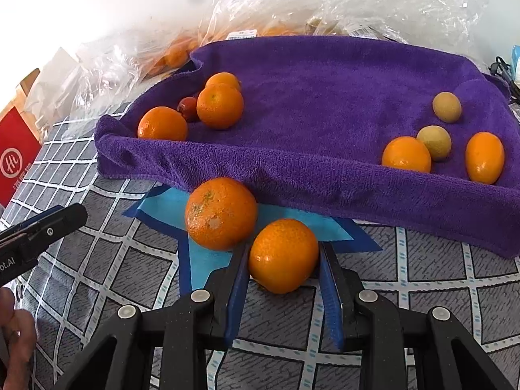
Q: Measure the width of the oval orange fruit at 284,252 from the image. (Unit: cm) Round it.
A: Close to 3 cm.
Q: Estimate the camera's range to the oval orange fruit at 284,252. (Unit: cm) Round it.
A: 10 cm, roughly.
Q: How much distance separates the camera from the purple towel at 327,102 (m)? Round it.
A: The depth is 0.20 m.
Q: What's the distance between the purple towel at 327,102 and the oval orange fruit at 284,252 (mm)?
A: About 149 mm.
